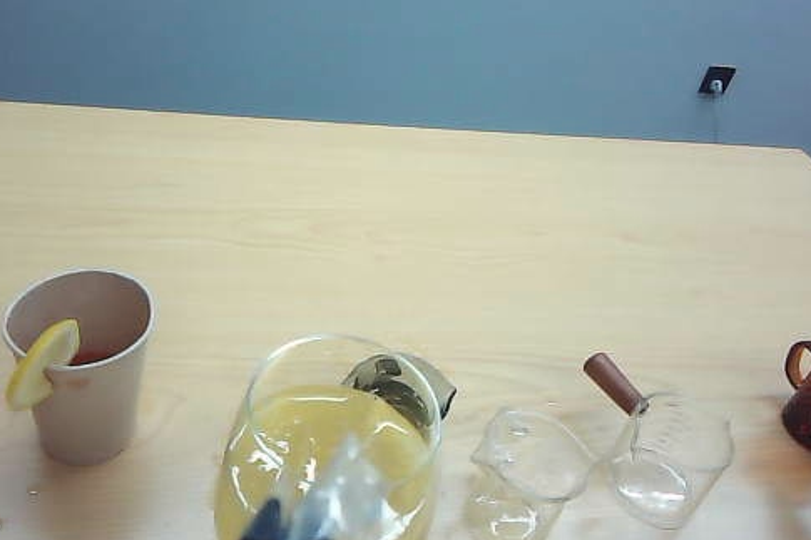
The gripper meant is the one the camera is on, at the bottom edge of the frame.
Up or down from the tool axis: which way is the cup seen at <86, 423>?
down
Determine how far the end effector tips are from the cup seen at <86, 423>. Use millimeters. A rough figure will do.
352
